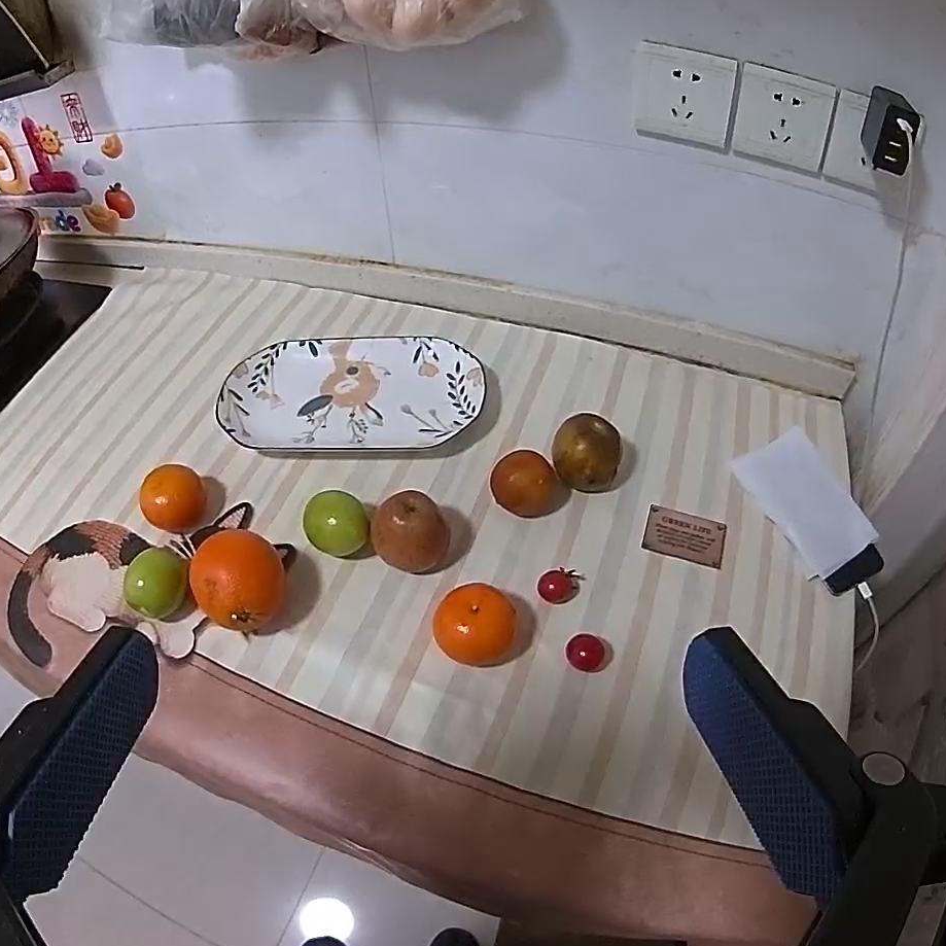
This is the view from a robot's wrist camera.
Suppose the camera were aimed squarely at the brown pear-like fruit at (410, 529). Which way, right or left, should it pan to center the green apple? left
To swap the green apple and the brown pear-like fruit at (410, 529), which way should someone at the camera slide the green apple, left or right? right
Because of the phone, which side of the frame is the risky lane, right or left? right
